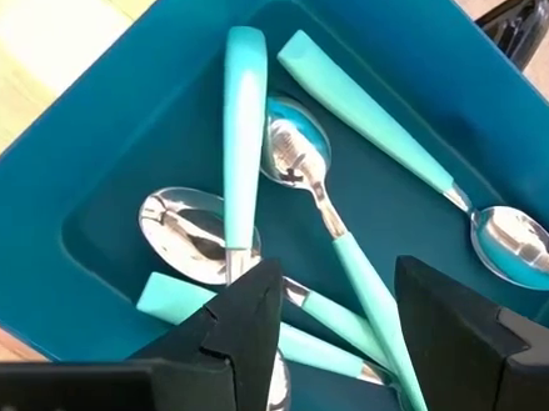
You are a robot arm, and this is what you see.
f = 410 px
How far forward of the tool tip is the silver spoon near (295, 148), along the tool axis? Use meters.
0.097 meters

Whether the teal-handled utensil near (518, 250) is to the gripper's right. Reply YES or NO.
YES

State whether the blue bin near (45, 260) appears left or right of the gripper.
left

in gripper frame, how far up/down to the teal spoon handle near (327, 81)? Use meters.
0.044 meters up

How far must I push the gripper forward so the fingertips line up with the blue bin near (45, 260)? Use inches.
2.2 inches

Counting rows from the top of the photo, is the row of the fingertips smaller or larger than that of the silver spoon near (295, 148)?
larger

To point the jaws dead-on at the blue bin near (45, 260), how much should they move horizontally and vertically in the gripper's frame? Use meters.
0.122 meters left; 0.024 meters down

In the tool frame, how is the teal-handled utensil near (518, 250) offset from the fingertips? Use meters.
0.101 meters right; 0.042 meters down; 0.101 meters forward

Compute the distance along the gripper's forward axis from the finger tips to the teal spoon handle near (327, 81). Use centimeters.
10.6 centimeters

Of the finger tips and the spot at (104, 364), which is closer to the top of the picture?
the finger tips

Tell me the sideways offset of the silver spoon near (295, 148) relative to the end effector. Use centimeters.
1.7 centimeters left

